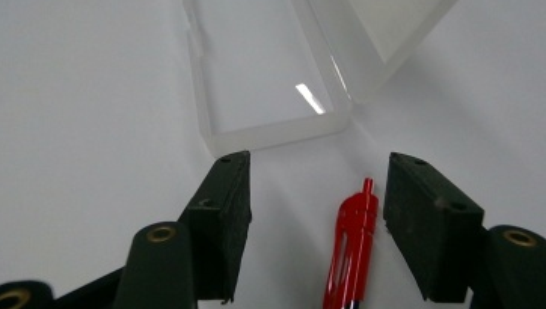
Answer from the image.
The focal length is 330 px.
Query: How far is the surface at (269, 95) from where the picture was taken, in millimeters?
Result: The surface at (269, 95) sits about 180 mm away.
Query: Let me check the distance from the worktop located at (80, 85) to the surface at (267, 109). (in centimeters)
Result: Approximately 10.8 cm.
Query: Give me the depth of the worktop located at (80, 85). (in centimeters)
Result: Estimated at 18.9 cm.
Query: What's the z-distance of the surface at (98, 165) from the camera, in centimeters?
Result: I'd say 16.2 cm.
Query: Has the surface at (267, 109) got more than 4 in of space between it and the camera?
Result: yes
